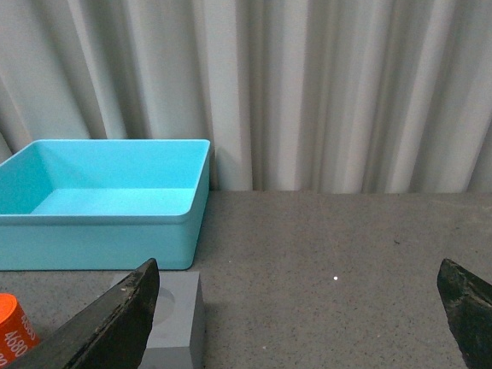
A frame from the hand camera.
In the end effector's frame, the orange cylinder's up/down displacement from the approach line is 7.9 inches down.
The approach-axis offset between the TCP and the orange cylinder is 4.8 inches.
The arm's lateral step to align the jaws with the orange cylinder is 9.3 inches left.
